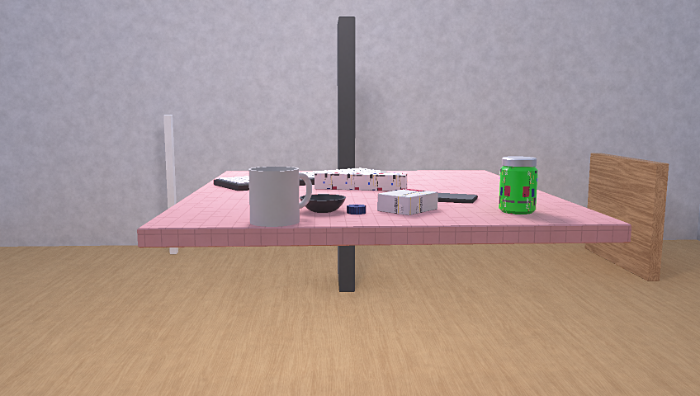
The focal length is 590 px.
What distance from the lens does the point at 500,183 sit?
101.5cm

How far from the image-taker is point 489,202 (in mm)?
1130

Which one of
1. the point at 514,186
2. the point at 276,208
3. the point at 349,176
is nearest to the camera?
the point at 276,208

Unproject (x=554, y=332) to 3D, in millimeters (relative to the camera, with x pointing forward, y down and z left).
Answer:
(2634, 596, -907)

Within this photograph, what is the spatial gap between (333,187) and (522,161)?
46.1cm

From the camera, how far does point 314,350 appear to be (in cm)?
243.2

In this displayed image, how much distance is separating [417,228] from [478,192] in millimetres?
406

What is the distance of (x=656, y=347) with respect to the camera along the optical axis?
96.88 inches

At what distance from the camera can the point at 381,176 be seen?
50.59 inches

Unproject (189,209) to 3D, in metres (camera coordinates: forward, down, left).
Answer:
(1.043, 0.021, 0.282)

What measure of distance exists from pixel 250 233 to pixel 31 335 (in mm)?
2174

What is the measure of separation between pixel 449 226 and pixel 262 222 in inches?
11.20

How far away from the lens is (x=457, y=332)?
2.633 meters

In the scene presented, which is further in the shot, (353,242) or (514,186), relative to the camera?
(514,186)

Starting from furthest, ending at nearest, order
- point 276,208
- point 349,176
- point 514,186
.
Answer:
1. point 349,176
2. point 514,186
3. point 276,208

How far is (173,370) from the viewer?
2239 millimetres

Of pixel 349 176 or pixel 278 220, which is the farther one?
pixel 349 176

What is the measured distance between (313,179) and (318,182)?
8.2 cm

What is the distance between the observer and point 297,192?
35.98 inches

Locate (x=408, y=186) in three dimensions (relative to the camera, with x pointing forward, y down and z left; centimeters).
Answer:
(137.4, -2.8, -13.5)

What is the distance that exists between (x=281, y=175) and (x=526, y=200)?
41.2 cm

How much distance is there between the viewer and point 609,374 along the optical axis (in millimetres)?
2214
